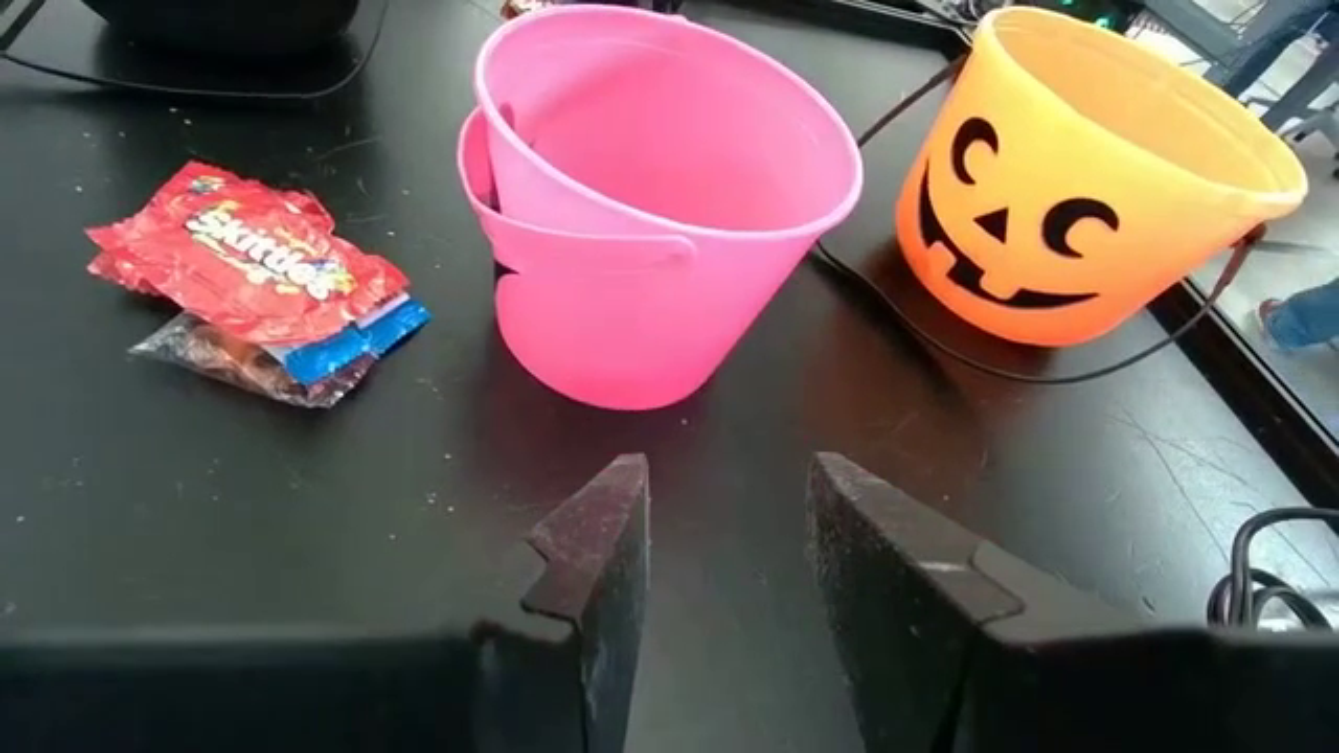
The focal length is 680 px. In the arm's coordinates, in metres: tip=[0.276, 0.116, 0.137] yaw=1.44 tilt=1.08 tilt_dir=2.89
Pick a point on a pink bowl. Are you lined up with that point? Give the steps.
Pink bowl: at (666, 199)
Spot straight below the gripper: (602, 715)
Gap right in the picture ≈ 0.012 m
Gap up in the picture ≈ 0.229 m
Picture right, in the arm's axes = (cos(yaw), sin(yaw)) = (cos(1.44), sin(1.44)) = (0.130, 0.991)
Picture up, in the arm's axes = (-sin(yaw), cos(yaw)) = (-0.991, 0.130)
Move = gap right * picture right + gap up * picture up = 0.012 * (0.130, 0.991) + 0.229 * (-0.991, 0.130) = (-0.225, 0.042) m
New position = tip + move = (0.276, 0.116) + (-0.225, 0.042) = (0.051, 0.158) m
Length of the move = sqrt((-0.225)^2 + 0.042^2) = 0.229 m
Lined up (within 0.02 m)? 0.229 >= 0.02, so no
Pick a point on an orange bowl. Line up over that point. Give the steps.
Orange bowl: at (1078, 178)
Spot straight below the gripper: (602, 715)
Gap right in the picture ≈ 0.193 m
Gap up in the picture ≈ 0.213 m
Picture right, in the arm's axes = (cos(yaw), sin(yaw)) = (cos(1.44), sin(1.44)) = (0.130, 0.991)
Picture up, in the arm's axes = (-sin(yaw), cos(yaw)) = (-0.991, 0.130)
Move = gap right * picture right + gap up * picture up = 0.193 * (0.130, 0.991) + 0.213 * (-0.991, 0.130) = (-0.186, 0.219) m
New position = tip + move = (0.276, 0.116) + (-0.186, 0.219) = (0.090, 0.335) m
Length of the move = sqrt((-0.186)^2 + 0.219^2) = 0.287 m
Lined up already (within 0.02 m)? 0.287 >= 0.02, so no
